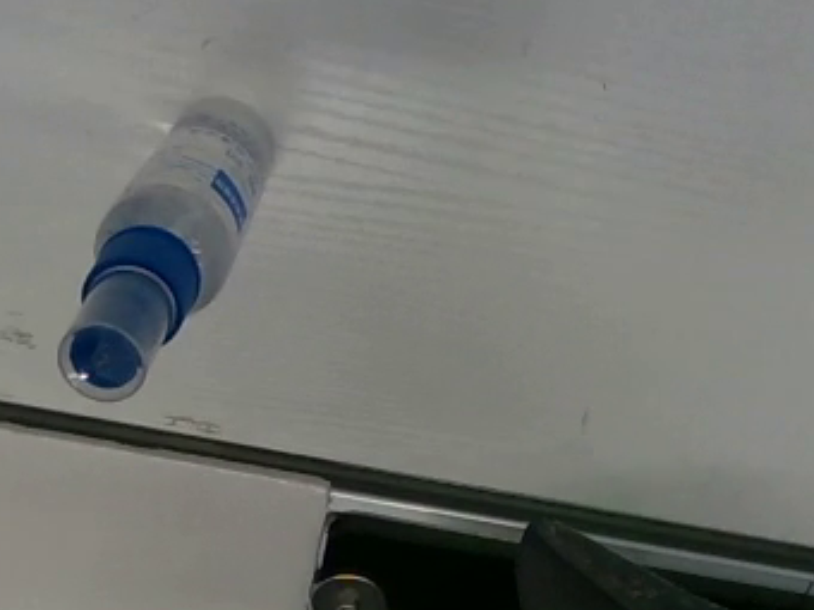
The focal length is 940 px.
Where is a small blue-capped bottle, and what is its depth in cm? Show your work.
Pixel: (173, 235)
Endpoints: (104, 220), (224, 280)
Span in pixels = √((224 - 104)² + (280 - 220)²) = 134 px
Actual span ≈ 3.0 cm
Distance = focal length × actual span / span in pixels = 940 × 3.0 / 134 = 21.0 cm
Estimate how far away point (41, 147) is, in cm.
28.9
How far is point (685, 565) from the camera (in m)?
0.342
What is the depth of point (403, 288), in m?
0.298
